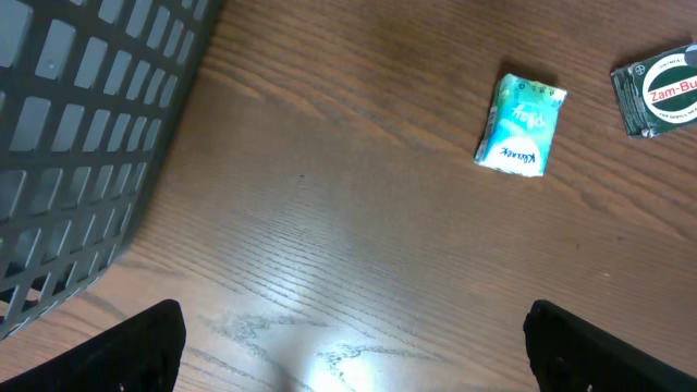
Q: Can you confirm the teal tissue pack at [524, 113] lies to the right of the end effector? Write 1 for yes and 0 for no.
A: 1
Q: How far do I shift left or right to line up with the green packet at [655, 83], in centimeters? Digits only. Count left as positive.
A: -24.7
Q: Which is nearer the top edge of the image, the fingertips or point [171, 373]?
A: the fingertips
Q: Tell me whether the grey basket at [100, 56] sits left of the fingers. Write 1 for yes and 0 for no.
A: 1
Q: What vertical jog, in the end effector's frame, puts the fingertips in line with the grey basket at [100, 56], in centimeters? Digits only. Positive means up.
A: 5.8
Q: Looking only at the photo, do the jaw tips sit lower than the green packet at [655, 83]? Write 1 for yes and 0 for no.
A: 1
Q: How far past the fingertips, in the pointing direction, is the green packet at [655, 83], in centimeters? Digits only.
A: 22.7
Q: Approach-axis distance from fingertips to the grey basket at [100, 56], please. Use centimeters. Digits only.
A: 12.4
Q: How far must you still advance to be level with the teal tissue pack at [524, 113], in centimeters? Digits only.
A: 21.2
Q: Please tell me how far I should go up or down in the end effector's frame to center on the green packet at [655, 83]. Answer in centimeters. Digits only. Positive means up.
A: 3.0
